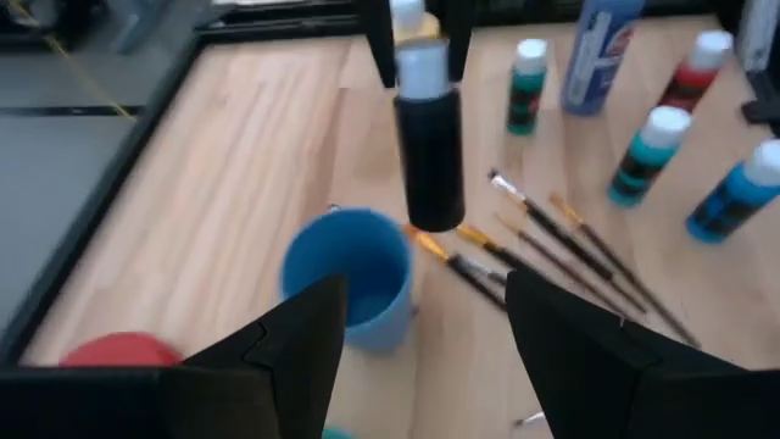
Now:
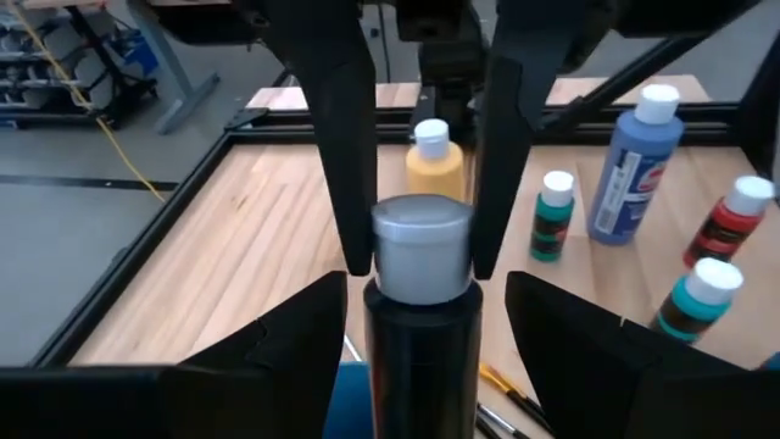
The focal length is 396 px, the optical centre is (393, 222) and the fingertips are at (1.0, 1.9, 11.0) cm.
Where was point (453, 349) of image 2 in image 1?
[447, 120]
